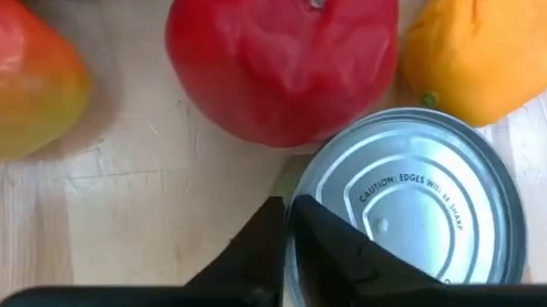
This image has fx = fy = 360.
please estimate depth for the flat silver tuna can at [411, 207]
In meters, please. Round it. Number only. 0.12
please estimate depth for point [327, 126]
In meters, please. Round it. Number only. 0.10
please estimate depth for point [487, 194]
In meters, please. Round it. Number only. 0.13
